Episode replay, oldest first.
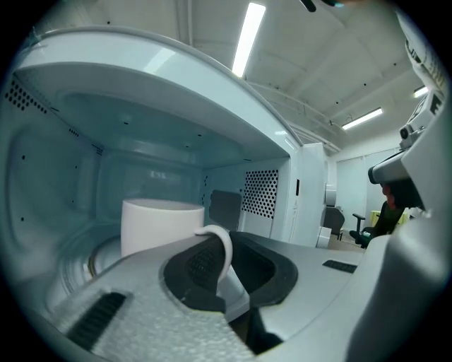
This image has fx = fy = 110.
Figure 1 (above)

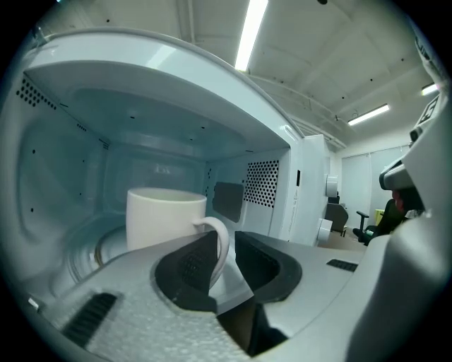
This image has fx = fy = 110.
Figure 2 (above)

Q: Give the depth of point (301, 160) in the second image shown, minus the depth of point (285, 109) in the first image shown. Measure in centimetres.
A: -227.3 centimetres
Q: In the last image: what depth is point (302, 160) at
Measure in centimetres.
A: 14.0 centimetres
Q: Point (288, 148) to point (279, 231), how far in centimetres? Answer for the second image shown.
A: 10.9 centimetres
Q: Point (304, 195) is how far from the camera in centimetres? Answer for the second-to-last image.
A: 13.6 centimetres
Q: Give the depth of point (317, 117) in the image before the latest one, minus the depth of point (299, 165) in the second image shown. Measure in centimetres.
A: 233.1 centimetres
